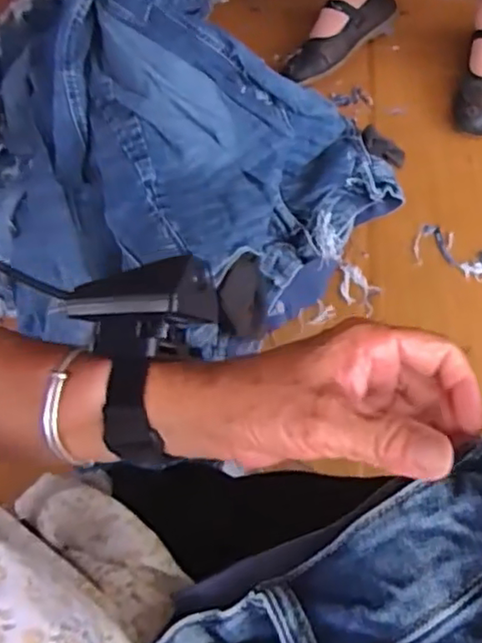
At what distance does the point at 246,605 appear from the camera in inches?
10.74

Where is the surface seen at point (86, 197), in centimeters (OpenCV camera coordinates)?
(-18.2, -15.2, 74.4)

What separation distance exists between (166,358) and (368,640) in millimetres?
141

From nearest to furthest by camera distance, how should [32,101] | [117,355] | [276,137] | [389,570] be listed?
[389,570] < [117,355] < [276,137] < [32,101]

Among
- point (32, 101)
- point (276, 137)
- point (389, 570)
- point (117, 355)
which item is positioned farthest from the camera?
point (32, 101)

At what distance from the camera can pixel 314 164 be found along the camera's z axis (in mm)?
812

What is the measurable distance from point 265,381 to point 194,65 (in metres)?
0.607

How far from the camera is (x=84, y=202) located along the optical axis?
74.1cm

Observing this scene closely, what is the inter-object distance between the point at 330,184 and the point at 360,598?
60.0 centimetres

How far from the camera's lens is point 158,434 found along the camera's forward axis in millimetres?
303

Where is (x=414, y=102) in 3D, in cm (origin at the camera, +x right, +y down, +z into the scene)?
(26.5, -33.3, 86.5)

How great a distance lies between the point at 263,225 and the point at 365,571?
52.6cm

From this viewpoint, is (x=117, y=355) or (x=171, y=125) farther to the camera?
(x=171, y=125)

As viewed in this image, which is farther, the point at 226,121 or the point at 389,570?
the point at 226,121

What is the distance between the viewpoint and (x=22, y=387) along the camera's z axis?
32.5cm

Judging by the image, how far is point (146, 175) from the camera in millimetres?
717

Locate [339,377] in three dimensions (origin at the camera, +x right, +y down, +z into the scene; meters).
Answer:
(0.044, 0.023, 0.272)

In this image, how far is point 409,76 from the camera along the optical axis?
0.900m

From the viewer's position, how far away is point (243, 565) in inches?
11.61

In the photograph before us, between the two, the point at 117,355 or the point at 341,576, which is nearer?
the point at 341,576

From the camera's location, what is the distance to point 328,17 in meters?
0.883

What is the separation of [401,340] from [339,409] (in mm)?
46

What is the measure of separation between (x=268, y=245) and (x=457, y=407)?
510 mm
